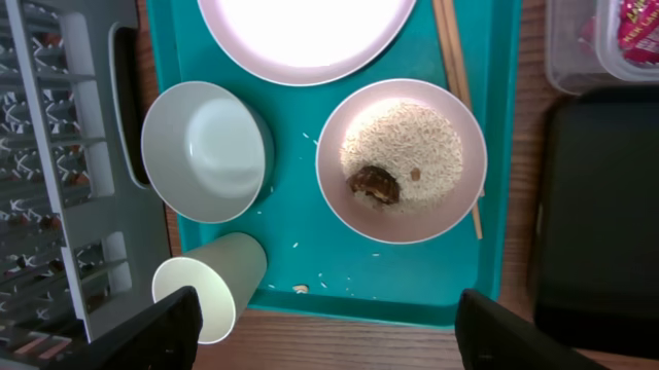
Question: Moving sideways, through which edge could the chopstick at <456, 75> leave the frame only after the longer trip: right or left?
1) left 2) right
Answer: 1

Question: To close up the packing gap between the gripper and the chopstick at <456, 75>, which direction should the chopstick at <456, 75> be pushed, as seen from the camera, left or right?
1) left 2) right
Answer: 1

